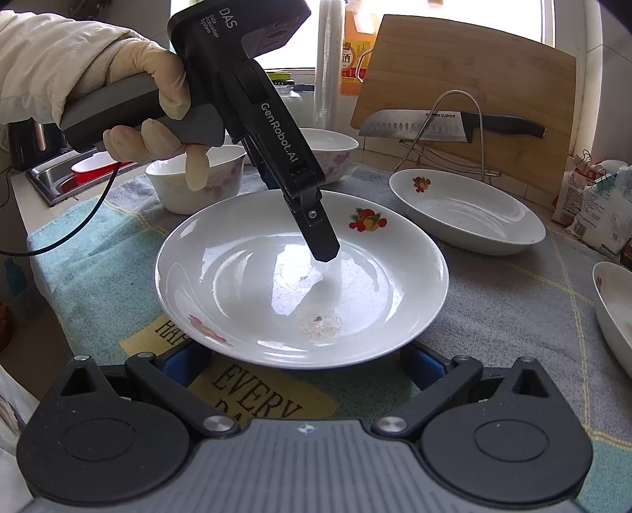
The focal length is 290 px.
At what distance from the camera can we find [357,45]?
0.439 metres

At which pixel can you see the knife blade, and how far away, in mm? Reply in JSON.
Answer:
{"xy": [415, 124], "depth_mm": 387}

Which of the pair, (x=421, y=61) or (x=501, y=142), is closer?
(x=501, y=142)

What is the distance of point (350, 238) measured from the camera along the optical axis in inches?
8.08

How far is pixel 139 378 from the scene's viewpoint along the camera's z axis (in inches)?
2.76

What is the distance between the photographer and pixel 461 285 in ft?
0.682

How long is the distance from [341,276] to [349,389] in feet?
0.228

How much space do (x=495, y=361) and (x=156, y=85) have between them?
0.273 meters

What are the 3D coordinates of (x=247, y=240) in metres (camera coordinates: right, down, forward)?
(-0.041, -0.019, 0.199)

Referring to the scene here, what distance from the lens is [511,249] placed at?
0.663 feet

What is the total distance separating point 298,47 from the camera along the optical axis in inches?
25.06

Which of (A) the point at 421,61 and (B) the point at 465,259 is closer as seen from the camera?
(B) the point at 465,259

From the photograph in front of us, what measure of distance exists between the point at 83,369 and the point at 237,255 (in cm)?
12.8

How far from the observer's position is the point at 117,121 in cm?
14.4

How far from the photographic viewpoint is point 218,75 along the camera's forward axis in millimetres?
127

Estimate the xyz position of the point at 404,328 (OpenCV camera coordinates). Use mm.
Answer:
(45, 28, 129)

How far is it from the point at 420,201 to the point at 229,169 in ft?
0.697

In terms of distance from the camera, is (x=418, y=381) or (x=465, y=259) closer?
(x=418, y=381)

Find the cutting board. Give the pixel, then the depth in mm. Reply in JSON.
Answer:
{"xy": [466, 79], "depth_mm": 329}
